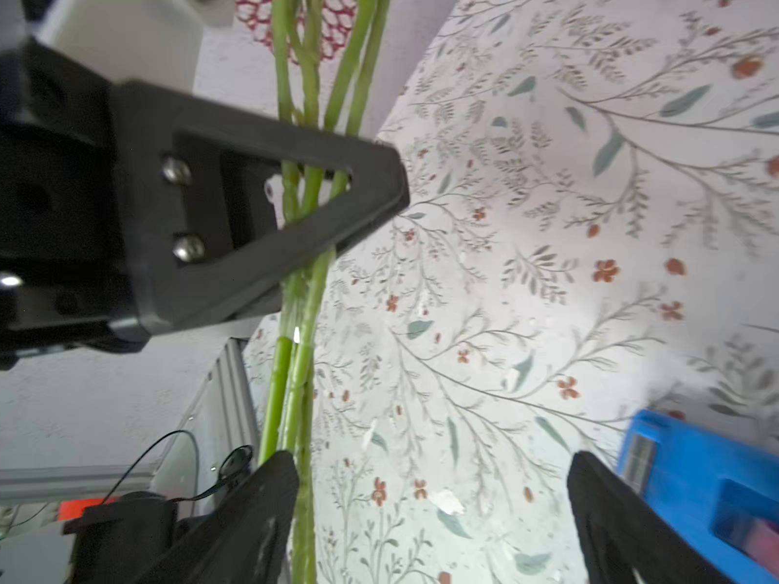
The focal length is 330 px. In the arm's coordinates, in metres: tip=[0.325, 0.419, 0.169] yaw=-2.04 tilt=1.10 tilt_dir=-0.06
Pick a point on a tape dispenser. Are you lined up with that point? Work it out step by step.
Tape dispenser: pixel (758, 480)
Going straight down, the gripper lands at: (584, 475)
Offset right in the picture ≈ 0.076 m
Offset up in the picture ≈ -0.001 m
Picture right, in the arm's axes = (cos(yaw), sin(yaw)) = (cos(-2.04), sin(-2.04)) = (-0.452, -0.892)
Picture up, in the arm's axes = (-sin(yaw), cos(yaw)) = (0.892, -0.452)
Move = offset right * picture right + offset up * picture up = 0.076 * (-0.452, -0.892) + (-0.001) * (0.892, -0.452) = (-0.035, -0.067) m
Goal = tip + move = (0.325, 0.419) + (-0.035, -0.067) = (0.290, 0.352) m
Length of the move = sqrt((-0.035)^2 + (-0.067)^2) = 0.076 m
Lined up (within 0.02 m)? 0.076 >= 0.02, so no
